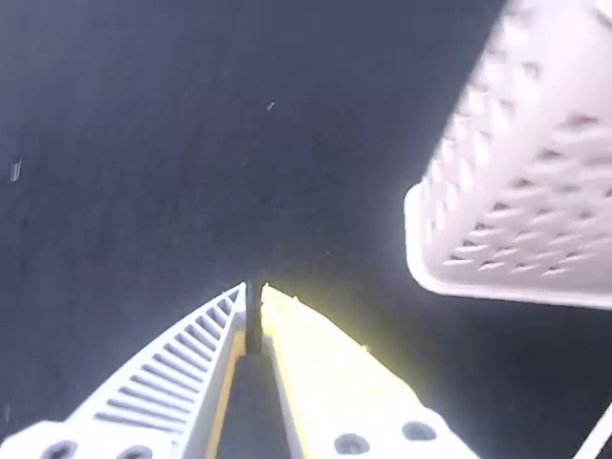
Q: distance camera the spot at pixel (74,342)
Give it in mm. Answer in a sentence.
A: It's 215 millimeters away.
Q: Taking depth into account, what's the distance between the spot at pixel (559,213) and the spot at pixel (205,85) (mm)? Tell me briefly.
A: Roughly 236 millimeters.
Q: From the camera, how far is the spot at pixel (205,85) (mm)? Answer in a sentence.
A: It's 309 millimeters away.
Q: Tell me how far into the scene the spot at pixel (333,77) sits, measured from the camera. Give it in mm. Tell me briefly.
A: Somewhere near 322 millimeters.
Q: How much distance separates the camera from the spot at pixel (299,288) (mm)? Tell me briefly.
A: About 236 millimeters from the camera.
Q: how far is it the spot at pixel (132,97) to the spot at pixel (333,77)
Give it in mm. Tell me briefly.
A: Close to 143 millimeters.
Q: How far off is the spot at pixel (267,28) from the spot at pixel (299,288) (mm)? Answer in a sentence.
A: They're about 219 millimeters apart.
